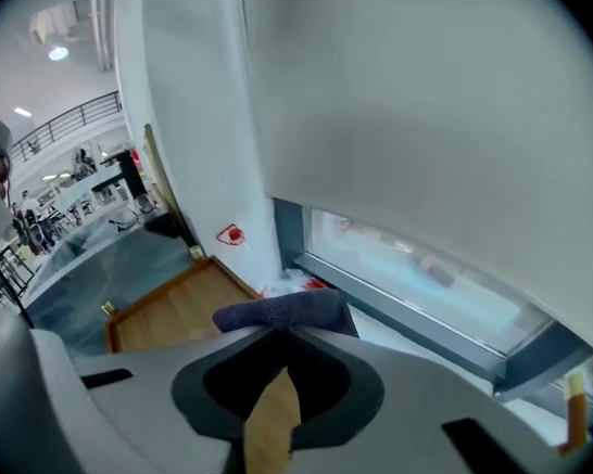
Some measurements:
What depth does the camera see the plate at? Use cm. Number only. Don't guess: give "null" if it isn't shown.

null

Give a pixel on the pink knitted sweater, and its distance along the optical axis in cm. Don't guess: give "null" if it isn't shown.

null

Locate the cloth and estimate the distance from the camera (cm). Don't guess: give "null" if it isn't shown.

(286, 311), 10.0 cm

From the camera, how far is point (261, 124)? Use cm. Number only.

33.8

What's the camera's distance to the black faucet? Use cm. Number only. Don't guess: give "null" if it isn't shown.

null

